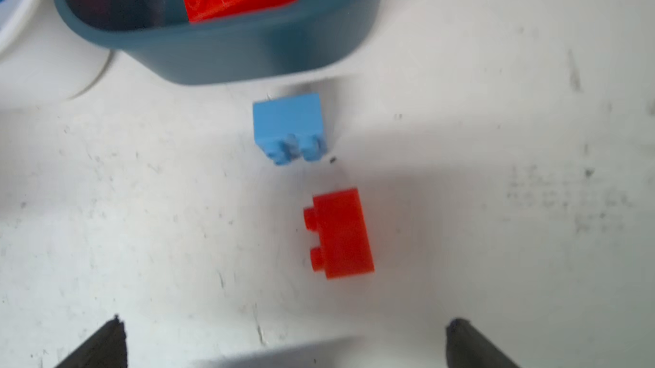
[request] Answer right or left: where is the red lego at (341, 234) relative to the teal tub at (226, 52) in the photo?
[reply] right
[request] Quick one: the red lego at (341, 234) narrower than 3.3 cm?
[reply] yes
[request] On the screen, to get to the red lego at (341, 234), which vertical direction does the teal tub at (226, 52) need to take?
[reply] down
[request] Down or up: in the picture, where is the small blue lego at (288, 128) compared with the red lego at (341, 234)?
[reply] up
